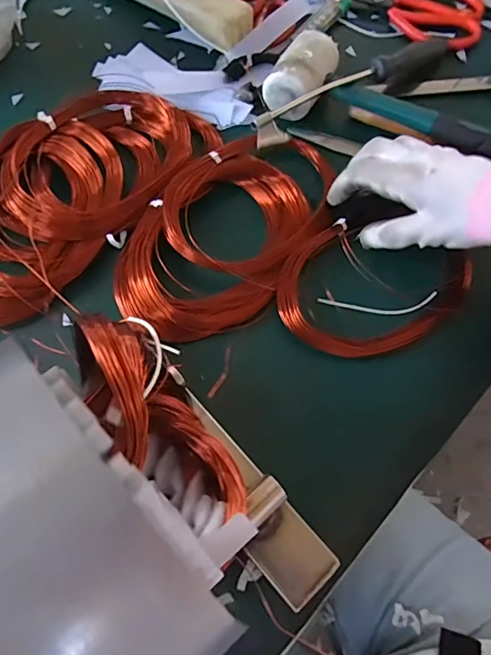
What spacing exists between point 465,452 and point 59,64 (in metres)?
1.021

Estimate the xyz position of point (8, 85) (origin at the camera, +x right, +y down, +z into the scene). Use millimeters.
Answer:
(-226, -231, 457)

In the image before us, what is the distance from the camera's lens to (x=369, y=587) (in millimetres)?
460

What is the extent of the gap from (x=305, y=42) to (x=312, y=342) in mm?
266

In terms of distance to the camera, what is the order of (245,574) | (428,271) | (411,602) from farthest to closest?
(411,602) > (428,271) > (245,574)

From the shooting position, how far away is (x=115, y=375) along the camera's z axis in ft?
0.589

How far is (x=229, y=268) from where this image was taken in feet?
1.200

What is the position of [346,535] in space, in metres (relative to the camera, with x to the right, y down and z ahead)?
(0.066, 0.136, 0.315)

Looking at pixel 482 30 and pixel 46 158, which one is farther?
pixel 482 30

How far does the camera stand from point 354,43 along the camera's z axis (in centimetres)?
48.2

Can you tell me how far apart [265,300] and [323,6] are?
1.102 feet

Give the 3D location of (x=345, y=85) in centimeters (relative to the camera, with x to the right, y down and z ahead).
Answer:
(8.8, -21.3, 42.3)

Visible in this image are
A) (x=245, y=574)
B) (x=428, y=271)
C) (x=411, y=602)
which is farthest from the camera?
(x=411, y=602)

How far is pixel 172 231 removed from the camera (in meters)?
0.365

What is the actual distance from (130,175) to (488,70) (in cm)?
36.7

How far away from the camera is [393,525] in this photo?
1.556 feet

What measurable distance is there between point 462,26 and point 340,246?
292 mm

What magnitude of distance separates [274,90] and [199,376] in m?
0.259

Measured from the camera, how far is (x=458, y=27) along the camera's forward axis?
0.482m

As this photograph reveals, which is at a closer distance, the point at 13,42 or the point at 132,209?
the point at 132,209

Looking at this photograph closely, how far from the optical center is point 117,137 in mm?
416

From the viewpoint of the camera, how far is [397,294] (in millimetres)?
373

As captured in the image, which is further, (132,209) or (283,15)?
(283,15)
